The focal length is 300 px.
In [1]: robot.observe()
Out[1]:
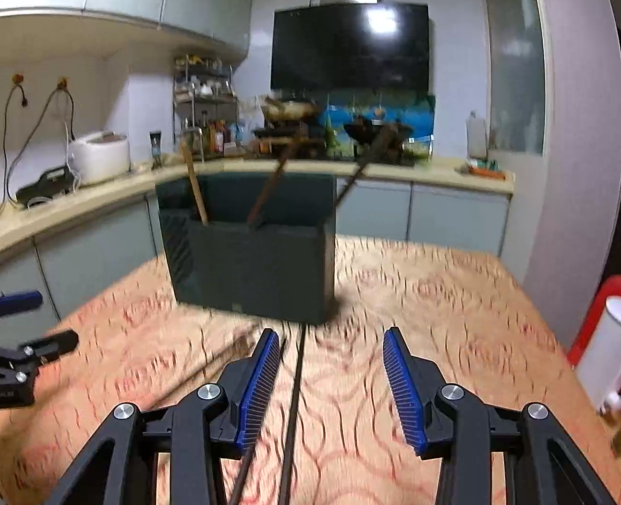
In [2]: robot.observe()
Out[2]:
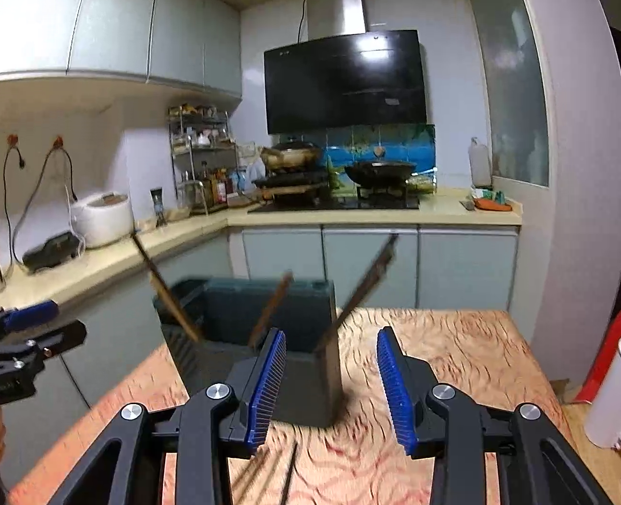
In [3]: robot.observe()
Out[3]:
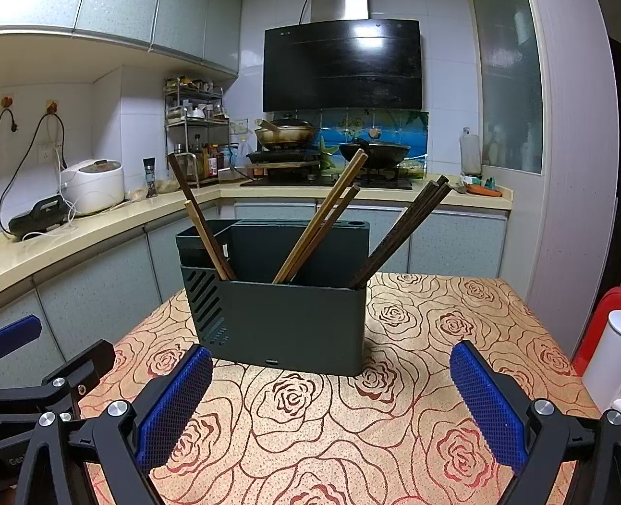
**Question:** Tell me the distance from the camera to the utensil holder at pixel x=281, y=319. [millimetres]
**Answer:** 307

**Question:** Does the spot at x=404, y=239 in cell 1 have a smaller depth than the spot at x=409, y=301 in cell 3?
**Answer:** Nope

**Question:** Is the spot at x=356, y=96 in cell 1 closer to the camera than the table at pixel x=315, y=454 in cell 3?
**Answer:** Nope

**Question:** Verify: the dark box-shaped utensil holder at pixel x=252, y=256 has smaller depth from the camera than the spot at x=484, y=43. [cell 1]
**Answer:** Yep

